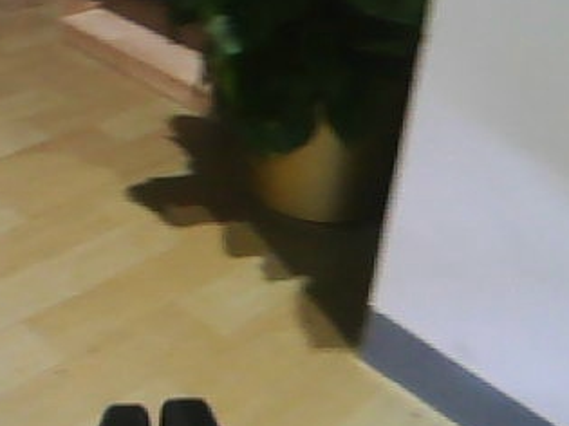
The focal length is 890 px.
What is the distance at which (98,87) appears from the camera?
7.490ft

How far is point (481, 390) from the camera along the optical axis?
54.01 inches

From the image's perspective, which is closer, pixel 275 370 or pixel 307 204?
pixel 275 370

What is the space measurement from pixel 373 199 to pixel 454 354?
1.652ft

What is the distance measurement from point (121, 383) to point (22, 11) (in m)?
1.64

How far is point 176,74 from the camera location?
224.5cm

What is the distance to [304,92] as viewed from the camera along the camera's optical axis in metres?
1.56

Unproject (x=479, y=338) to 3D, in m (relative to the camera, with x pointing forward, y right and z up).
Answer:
(1.337, 0.276, -0.181)

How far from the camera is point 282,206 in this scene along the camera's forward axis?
1.84m

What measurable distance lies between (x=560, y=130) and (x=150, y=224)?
0.89 meters

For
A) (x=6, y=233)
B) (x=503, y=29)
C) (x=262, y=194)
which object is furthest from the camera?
(x=262, y=194)

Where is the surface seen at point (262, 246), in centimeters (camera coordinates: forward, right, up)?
(176.4, -4.2, -6.6)

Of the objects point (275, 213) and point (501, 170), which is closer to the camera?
point (501, 170)

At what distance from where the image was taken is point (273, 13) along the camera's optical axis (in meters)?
1.44

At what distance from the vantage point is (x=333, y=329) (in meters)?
1.58

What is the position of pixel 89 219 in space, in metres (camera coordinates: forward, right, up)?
(1.777, -0.392, -0.012)

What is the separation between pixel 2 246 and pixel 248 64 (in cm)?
59.1

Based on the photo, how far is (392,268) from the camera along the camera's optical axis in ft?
4.60

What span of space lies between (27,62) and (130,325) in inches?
44.41

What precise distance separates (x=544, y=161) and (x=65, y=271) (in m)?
0.87

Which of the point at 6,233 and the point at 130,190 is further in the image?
the point at 130,190

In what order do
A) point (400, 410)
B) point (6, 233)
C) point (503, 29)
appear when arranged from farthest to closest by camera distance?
point (6, 233) → point (400, 410) → point (503, 29)

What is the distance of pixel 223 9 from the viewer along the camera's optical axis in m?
1.43
